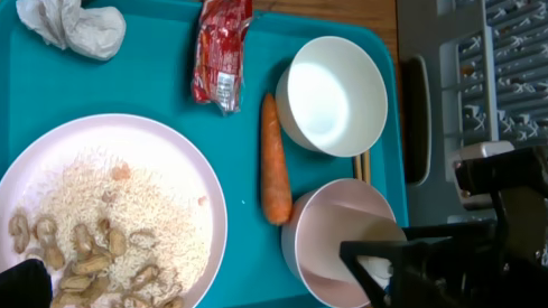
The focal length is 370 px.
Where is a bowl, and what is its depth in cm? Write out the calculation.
Position in the image: (331, 95)
Edge pixels: (288, 68), (381, 130)
Size in the image = sqrt((381 - 288)**2 + (130 - 68)**2) = 112 px
Real size ~ 11.4 cm
Distance = focal length * real size / size in the image = 370 * 11.4 / 112 = 37.7 cm
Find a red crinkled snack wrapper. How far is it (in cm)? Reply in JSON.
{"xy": [226, 14], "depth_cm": 34.8}
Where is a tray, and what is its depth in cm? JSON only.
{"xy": [49, 87], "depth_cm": 30.4}
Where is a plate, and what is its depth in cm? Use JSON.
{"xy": [109, 137], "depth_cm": 30.6}
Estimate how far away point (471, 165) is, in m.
0.224
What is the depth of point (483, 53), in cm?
36.6
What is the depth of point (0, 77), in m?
0.284
